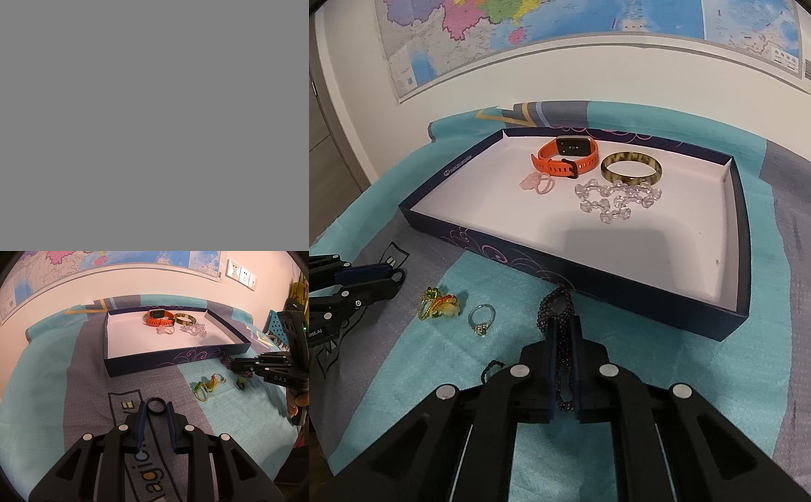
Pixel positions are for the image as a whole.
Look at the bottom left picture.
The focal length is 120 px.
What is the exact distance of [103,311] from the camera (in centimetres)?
29.7

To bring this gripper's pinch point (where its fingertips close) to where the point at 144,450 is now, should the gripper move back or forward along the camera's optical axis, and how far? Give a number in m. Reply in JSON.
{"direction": "back", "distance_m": 0.033}

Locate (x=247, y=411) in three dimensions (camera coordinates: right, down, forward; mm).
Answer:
(135, 52, 128)

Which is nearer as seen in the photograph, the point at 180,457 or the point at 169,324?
the point at 180,457

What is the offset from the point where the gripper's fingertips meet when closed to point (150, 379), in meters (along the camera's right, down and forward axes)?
(-0.007, -0.030, 0.024)

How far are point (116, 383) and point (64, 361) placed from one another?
11.8cm

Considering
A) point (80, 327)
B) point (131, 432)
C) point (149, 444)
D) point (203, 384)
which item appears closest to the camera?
point (131, 432)

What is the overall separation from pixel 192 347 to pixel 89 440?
157 millimetres

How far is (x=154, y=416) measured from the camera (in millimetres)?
122

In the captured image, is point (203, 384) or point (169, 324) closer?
point (203, 384)

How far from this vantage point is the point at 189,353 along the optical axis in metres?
0.16

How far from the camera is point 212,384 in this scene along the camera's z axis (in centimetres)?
14.4

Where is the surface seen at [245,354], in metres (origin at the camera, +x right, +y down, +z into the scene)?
(0.214, -0.051, 0.218)

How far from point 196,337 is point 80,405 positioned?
0.24 meters

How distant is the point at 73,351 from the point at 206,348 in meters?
0.23

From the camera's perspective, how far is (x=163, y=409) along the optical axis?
0.421ft

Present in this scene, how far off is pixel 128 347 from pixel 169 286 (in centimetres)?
28.7

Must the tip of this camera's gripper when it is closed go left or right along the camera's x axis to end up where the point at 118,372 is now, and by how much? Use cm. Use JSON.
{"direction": "left", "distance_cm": 4.8}

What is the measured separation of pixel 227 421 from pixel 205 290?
0.45 m

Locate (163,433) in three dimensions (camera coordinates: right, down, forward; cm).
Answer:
(0.8, 5.9, 11.1)

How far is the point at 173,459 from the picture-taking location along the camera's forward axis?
9.3cm

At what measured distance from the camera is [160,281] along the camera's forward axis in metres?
0.29

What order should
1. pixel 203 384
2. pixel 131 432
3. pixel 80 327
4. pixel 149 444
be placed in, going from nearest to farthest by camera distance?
pixel 131 432, pixel 149 444, pixel 203 384, pixel 80 327

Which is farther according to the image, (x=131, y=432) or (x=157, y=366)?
(x=157, y=366)

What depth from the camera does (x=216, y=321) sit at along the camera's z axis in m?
0.29

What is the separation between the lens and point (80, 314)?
0.891 ft

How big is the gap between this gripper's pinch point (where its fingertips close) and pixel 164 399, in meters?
0.01
